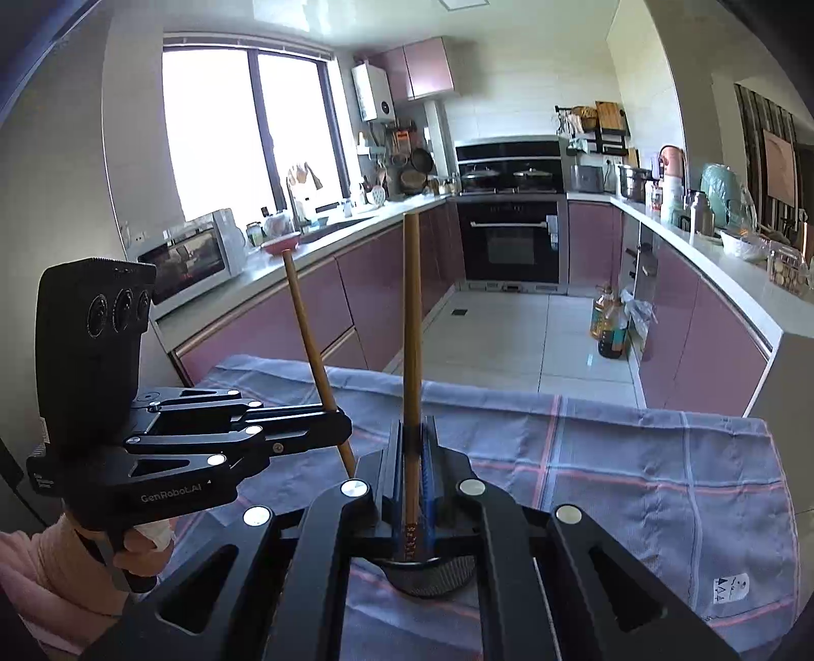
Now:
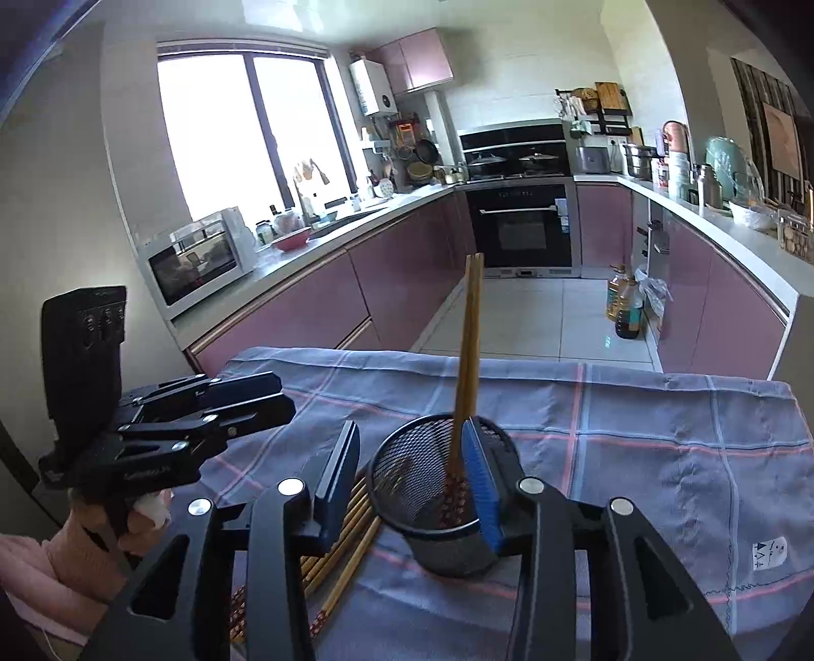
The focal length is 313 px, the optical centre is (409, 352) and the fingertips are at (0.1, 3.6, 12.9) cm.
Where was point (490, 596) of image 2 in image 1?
[455, 616]
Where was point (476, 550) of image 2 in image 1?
[441, 575]
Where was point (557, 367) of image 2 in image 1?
[534, 399]
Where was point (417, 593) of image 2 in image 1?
[388, 610]
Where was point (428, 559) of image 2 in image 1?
[398, 579]
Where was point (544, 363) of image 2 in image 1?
[521, 394]
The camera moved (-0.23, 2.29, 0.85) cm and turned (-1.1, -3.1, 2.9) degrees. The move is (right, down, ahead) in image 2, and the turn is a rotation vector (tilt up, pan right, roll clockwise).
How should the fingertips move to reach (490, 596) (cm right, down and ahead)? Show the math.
Same point in image 1: (455, 616)
Lens distortion: too large to triangulate
Depth ≈ 16.3 cm
Right of the camera ≈ 5.6 cm
Down from the camera ≈ 17.0 cm
From the fingertips = (right, down, depth) - fingertips = (5.6, 17.0, 16.3) - (0.1, 3.6, 12.9) = (5.5, 13.4, 3.4) cm
Between the fingers? no
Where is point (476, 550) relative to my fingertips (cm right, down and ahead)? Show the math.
Same point in image 1: (441, 575)
Lens distortion: too large to triangulate
Depth ≈ 16.0 cm
Right of the camera ≈ 4.1 cm
Down from the camera ≈ 12.1 cm
From the fingertips = (right, down, depth) - fingertips = (4.1, 12.1, 16.0) - (0.1, 3.6, 12.9) = (4.0, 8.5, 3.1) cm
Between the fingers? no
